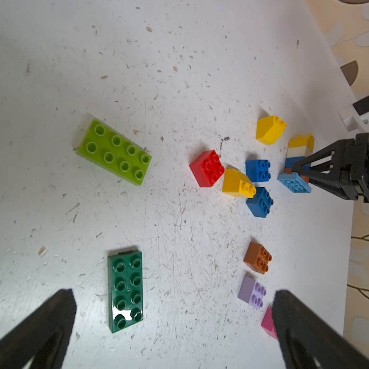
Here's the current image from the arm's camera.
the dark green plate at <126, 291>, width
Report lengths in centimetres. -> 3 centimetres
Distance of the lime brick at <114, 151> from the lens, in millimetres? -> 186 millimetres
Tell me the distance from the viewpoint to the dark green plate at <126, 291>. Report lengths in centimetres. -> 19 centimetres
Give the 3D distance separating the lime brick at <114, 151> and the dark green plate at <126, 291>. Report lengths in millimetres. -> 122 millimetres
